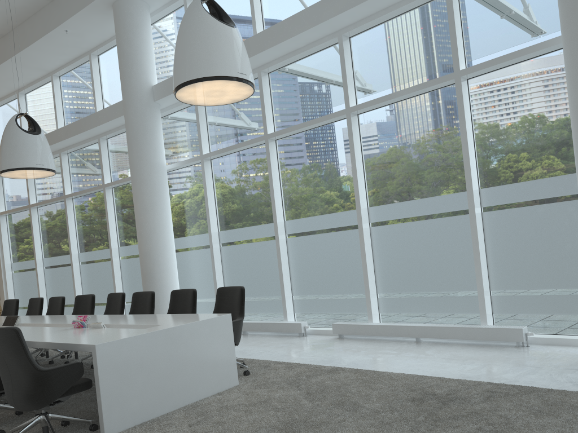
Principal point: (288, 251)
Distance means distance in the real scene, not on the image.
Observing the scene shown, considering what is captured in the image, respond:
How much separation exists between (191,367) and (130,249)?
680cm

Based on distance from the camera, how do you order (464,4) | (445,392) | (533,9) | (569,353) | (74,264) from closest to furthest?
(445,392), (569,353), (533,9), (464,4), (74,264)

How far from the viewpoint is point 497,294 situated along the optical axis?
233 inches

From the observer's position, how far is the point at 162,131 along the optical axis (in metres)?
9.33

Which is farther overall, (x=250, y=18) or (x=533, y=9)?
(x=250, y=18)

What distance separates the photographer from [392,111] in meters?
6.68

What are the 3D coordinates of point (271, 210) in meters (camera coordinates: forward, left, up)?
(8.26, 0.28, 0.68)

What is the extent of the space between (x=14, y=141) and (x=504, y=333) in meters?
7.85

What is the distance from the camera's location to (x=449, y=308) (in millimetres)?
6330

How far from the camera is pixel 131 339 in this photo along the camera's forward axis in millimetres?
4149

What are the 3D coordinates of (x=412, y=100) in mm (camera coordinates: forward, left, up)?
(6467, -1601, 1947)

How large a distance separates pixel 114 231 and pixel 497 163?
8187 mm

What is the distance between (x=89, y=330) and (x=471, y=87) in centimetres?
505

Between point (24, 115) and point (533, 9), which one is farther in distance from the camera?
point (24, 115)

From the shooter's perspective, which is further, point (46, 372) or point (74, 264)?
point (74, 264)

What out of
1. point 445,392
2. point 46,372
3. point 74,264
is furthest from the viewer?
point 74,264

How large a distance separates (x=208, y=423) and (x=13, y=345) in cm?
156

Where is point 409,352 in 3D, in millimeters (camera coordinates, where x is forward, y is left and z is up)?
(5769, -1389, -1165)

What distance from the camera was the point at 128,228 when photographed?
35.5 feet

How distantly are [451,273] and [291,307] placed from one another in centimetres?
276

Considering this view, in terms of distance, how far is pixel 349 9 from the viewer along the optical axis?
637 centimetres

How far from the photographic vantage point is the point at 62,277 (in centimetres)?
1244

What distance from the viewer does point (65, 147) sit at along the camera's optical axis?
38.6 ft
